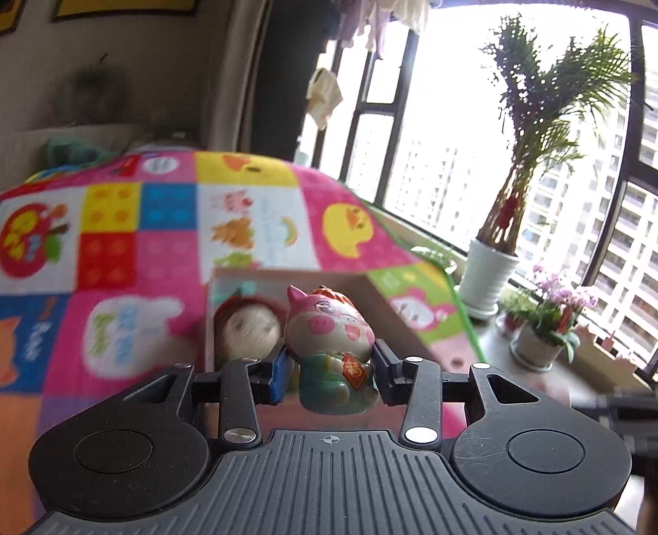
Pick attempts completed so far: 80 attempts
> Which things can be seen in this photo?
A pig figurine, another figurine with a round face, a box, a colorful patterned cloth, potted plants, hanging laundry, large windows and a black gripper are in view.
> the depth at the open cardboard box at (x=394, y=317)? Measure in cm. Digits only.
33
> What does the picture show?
A black gripper is at a pig figurine in front of a box on a brightly patterned cloth, with potted plants beside large windows.
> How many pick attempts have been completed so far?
80 attempts have been completed so far.
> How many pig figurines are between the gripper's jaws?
One pig figurine.
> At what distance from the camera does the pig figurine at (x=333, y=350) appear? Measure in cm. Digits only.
12
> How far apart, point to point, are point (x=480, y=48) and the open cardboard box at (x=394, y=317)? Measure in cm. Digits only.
212
